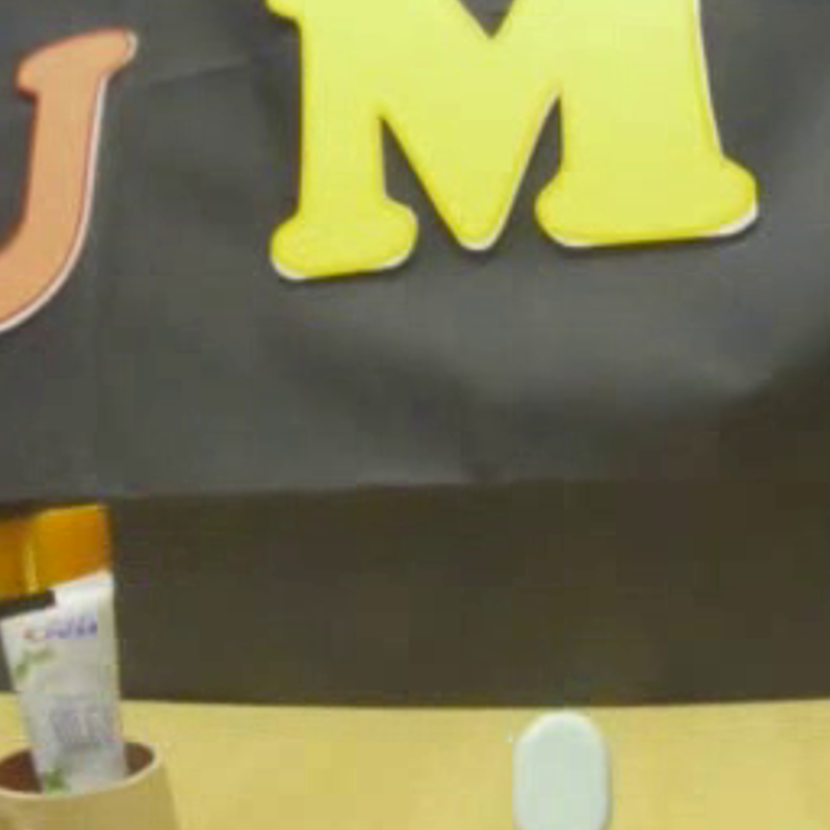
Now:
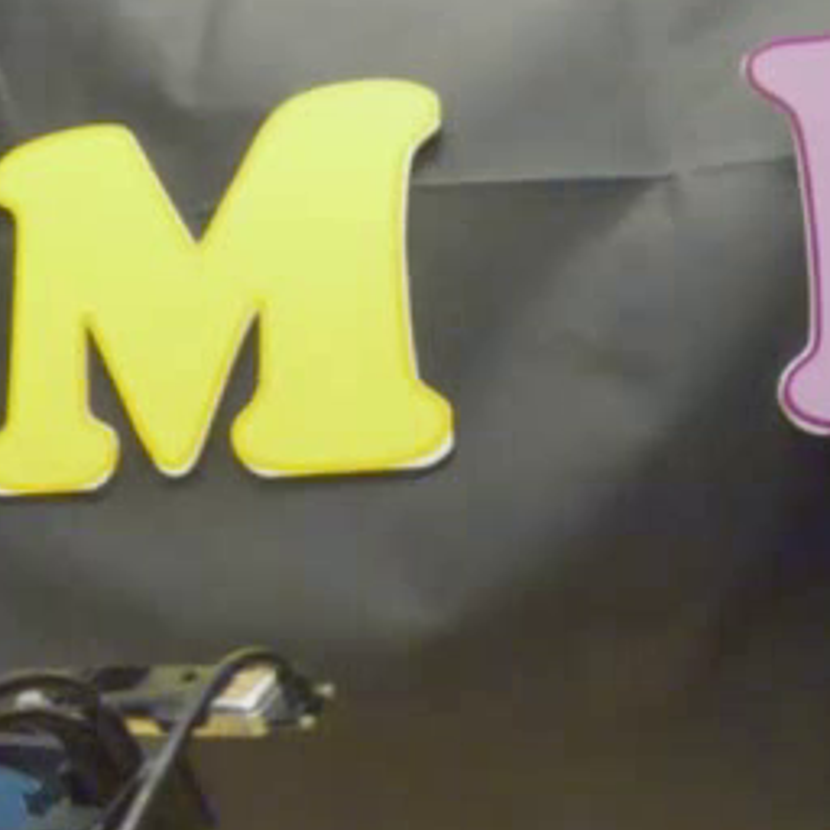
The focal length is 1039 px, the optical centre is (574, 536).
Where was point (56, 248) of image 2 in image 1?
[344, 48]
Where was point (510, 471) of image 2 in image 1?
[814, 239]
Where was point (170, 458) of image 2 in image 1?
[472, 233]
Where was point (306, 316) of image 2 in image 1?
[606, 99]
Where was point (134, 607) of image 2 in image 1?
[438, 376]
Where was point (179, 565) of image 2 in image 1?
[484, 335]
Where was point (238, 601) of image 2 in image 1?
[545, 366]
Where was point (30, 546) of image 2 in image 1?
[326, 325]
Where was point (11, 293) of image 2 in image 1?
[299, 90]
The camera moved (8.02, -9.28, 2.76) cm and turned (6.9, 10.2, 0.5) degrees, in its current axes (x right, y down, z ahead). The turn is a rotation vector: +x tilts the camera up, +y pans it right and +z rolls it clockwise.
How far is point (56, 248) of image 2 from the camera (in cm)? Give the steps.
In image 1: (344, 48)
Lens distortion: too large to triangulate
Depth ~ 69.6 cm
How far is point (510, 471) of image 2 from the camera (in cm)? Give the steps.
In image 1: (814, 239)
Lens distortion: too large to triangulate
Depth ~ 67.3 cm
